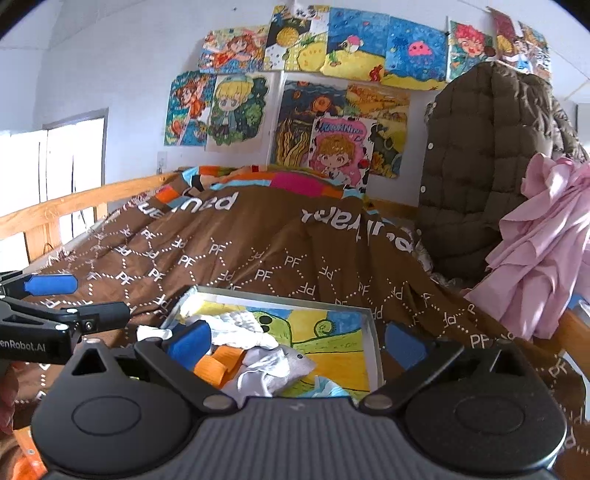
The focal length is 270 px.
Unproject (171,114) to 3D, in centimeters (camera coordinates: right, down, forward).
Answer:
(-59.8, -67.0, 106.2)

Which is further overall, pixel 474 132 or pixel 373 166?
pixel 373 166

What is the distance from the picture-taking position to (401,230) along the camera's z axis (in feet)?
2.026

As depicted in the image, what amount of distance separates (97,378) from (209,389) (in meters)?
0.033

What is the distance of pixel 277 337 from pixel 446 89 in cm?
82.5

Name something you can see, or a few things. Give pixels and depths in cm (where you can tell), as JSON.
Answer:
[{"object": "silver-rimmed tray", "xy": [373, 355], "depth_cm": 40.5}, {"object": "brown quilted jacket", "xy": [487, 166], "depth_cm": 53.3}, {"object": "wooden rail", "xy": [55, 210]}, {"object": "grey-white garment", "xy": [274, 365], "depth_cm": 34.5}, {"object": "brown bedspread", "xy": [258, 250], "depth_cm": 59.5}]

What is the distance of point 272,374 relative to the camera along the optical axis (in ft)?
1.074

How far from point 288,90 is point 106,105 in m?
1.087

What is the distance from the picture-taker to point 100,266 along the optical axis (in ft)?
1.420

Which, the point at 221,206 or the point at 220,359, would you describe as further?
the point at 221,206

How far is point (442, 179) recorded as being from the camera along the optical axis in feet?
2.203

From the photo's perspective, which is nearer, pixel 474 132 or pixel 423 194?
pixel 474 132

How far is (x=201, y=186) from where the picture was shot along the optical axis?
0.942 metres

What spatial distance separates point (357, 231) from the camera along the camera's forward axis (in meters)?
0.615

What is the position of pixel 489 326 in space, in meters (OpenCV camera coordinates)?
(0.296, 0.108, 0.340)

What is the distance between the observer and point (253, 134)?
1039 mm

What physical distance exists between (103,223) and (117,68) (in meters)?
1.147

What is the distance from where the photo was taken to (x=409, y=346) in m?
0.099
